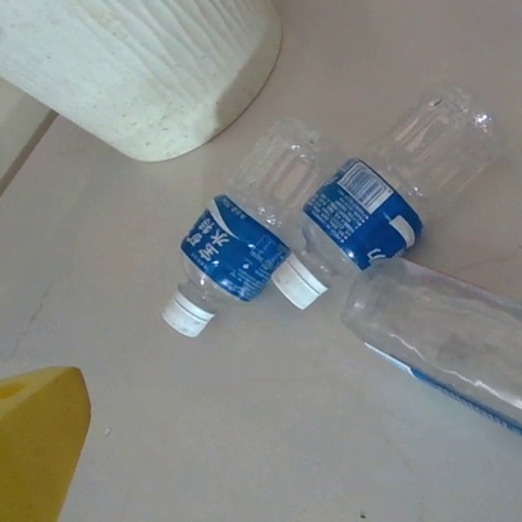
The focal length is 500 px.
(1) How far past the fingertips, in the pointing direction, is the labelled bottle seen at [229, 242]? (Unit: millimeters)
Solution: Estimated 206 mm.
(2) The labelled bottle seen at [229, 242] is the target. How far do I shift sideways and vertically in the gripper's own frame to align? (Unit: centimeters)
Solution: Go 5.9 cm to the left and 8.6 cm down.
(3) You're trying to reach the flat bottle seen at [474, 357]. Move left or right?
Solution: I'd say right.
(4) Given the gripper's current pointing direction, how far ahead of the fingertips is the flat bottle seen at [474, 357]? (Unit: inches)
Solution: About 4.1 in along the axis.
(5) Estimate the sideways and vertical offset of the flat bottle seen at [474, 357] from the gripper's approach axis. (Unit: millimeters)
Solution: The in-plane displacement from the gripper axis to the flat bottle seen at [474, 357] amounts to 68 mm to the right and 87 mm down.
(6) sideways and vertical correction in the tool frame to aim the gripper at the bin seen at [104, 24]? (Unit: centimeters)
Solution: Aligning the claw with the bin seen at [104, 24] in the gripper's frame takes 15.4 cm to the left and 3.4 cm up.
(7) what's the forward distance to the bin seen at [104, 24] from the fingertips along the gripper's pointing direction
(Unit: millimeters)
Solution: 301 mm or so.
